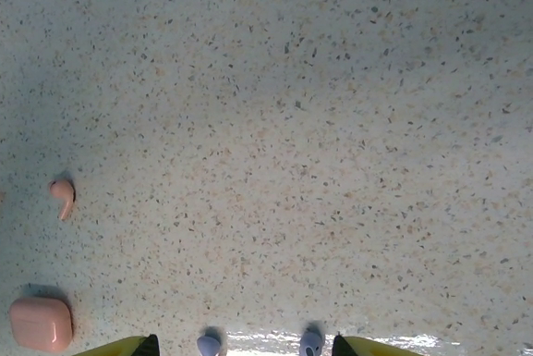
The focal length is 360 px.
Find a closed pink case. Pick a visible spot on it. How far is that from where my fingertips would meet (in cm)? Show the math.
Where the fingertips would meet: at (244, 354), depth ~ 9.3 cm
Closed pink case: at (40, 322), depth ~ 28.8 cm
Forward = object depth - fingertip depth = 28.8 - 9.3 = 19.5 cm
Right of the fingertips ~ -16.1 cm
Down from the fingertips ~ 4.7 cm
Distance = sqrt(forward**2 + right**2 + down**2) = sqrt(19.5**2 + (-16.1)**2 + 4.7**2) = 25.7 cm
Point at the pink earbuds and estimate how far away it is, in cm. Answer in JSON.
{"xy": [63, 197], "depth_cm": 27.5}
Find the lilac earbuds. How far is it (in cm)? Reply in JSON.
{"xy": [208, 353], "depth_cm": 23.8}
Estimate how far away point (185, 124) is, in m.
0.234
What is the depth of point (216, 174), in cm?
23.1
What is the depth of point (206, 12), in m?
0.218
